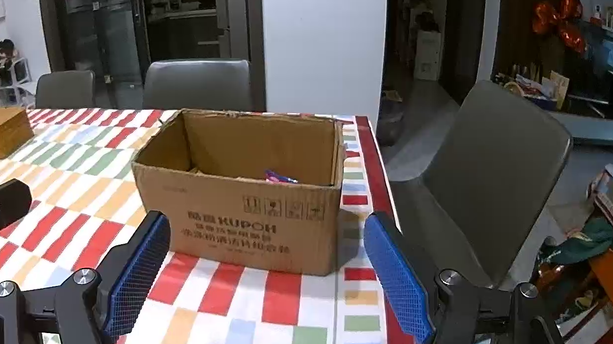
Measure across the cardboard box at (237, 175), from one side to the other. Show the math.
Physical size: about 20.0 cm
Opposite edges: (230, 262), (242, 114)
Size in the image = sqrt((242 - 230)^2 + (262 - 114)^2) = 148 px
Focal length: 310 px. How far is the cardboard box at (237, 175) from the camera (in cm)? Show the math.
Distance from the camera = focal length * physical size / size in the image = 310 * 20.0 / 148 = 41.9 cm
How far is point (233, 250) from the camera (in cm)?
34.9
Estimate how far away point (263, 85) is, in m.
1.576
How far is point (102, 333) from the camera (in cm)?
6.1
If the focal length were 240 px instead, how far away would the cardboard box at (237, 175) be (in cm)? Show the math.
Distance from the camera = focal length * physical size / size in the image = 240 * 20.0 / 148 = 32.4 cm
